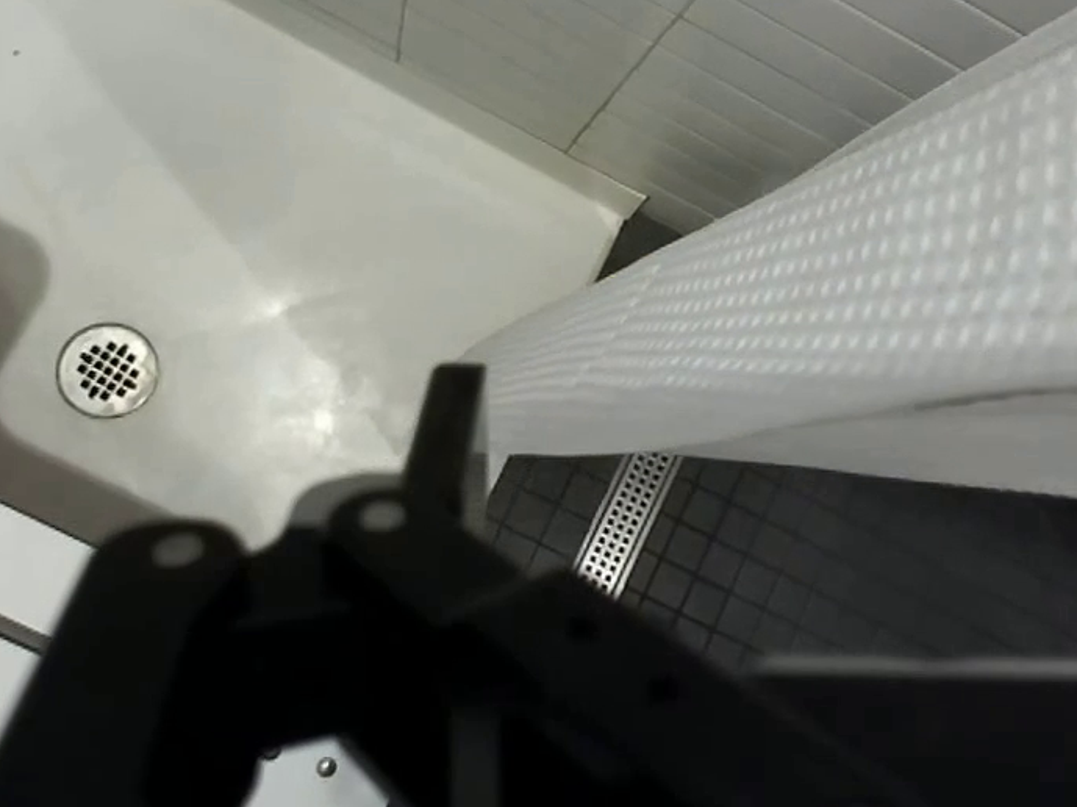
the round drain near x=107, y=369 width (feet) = 0.4
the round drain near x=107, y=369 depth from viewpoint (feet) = 5.0
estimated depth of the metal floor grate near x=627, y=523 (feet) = 5.0
